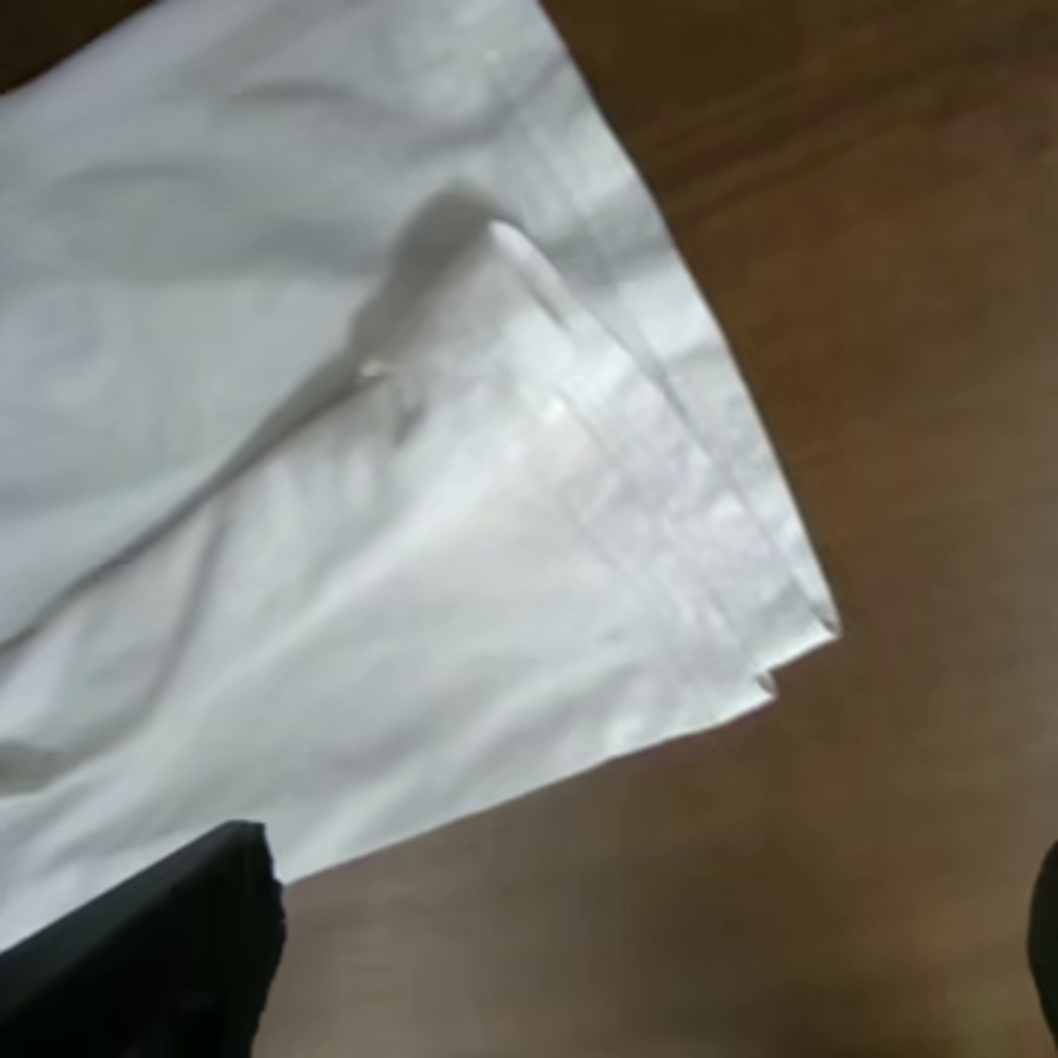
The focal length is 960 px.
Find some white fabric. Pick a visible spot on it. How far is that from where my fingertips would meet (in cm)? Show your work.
Where the fingertips would meet: pixel (653, 875), depth ~ 9.5 cm
White fabric: pixel (263, 512), depth ~ 30.5 cm
Forward = object depth - fingertip depth = 30.5 - 9.5 = 21.0 cm
Right of the fingertips ~ -12.6 cm
Down from the fingertips ~ -3.9 cm
Straight-line distance = sqrt(forward**2 + right**2 + down**2) = sqrt(21.0**2 + (-12.6)**2 + (-3.9)**2) = 24.8 cm
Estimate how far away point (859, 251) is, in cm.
25.0
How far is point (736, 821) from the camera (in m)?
0.312
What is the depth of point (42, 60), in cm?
27.2
